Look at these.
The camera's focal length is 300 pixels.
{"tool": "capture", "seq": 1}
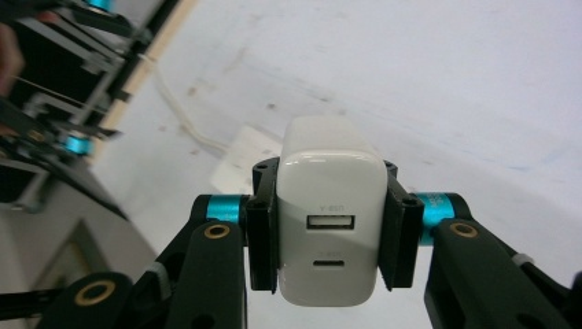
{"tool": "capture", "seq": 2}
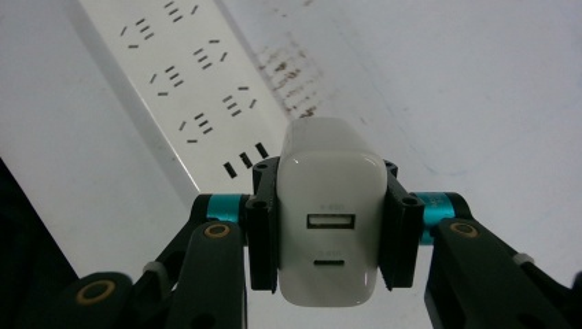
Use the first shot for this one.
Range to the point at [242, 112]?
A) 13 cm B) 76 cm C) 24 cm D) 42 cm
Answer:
D)
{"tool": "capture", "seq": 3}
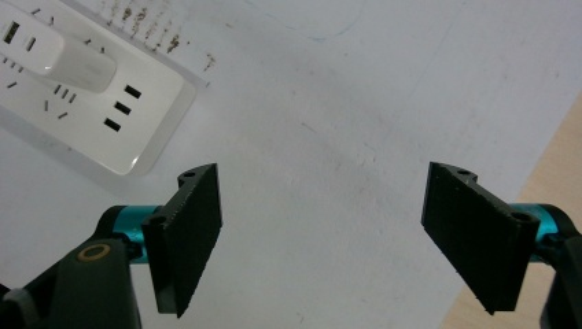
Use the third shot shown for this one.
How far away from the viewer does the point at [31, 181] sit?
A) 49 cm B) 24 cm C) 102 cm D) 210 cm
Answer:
B)
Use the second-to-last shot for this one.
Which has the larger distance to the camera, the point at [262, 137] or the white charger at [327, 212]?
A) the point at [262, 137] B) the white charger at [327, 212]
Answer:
A)
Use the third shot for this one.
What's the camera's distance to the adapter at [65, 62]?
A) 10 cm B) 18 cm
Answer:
B)
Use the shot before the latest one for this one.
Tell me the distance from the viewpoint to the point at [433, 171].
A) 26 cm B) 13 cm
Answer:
A)
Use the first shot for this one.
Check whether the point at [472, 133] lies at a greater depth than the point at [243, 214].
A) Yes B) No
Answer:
A)
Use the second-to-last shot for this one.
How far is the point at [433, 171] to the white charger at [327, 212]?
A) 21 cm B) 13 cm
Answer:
A)
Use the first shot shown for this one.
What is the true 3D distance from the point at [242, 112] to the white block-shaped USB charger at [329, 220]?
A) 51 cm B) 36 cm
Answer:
B)
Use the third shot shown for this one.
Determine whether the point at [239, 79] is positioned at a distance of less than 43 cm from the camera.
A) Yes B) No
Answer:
A)
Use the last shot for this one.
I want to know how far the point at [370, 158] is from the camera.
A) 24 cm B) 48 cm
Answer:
A)
